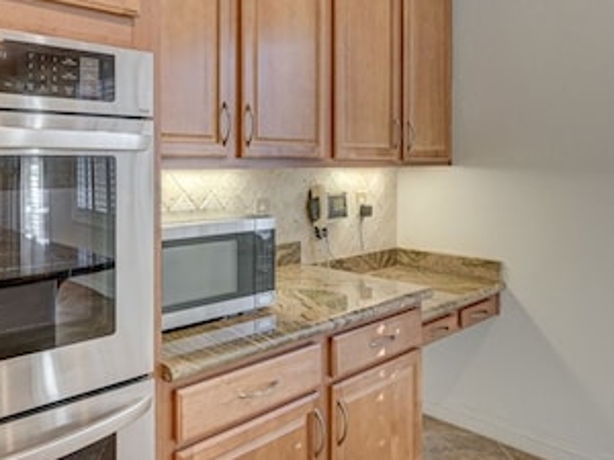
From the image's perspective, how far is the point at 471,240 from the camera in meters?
3.21

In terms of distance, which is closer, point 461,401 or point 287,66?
point 287,66

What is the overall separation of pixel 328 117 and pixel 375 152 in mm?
369

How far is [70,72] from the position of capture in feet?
3.36

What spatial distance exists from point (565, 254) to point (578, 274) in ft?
0.32

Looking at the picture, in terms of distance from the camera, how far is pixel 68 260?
107 centimetres

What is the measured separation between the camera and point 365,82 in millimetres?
2475

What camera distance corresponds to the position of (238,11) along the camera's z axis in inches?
72.7

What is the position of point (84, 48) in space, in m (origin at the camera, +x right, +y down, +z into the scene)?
(-0.43, -0.36, 1.05)

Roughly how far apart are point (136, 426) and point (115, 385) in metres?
0.11

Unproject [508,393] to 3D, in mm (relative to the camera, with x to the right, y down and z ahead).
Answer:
(904, 759, 3189)

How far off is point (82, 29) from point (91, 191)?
0.34 m

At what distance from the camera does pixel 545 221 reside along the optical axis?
2.98 m

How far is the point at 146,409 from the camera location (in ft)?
4.13

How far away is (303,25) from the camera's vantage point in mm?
2129

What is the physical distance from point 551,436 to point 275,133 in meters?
2.00

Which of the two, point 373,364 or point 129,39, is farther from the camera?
point 373,364

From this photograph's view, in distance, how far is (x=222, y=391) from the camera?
1.52 m

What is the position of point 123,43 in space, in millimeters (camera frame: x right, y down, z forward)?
(-394, -403, 1169)

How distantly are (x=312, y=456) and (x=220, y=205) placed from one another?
100 centimetres

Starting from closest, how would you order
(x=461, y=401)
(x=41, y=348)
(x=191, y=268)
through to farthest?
(x=41, y=348), (x=191, y=268), (x=461, y=401)

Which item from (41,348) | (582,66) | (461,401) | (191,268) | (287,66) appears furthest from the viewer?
(461,401)
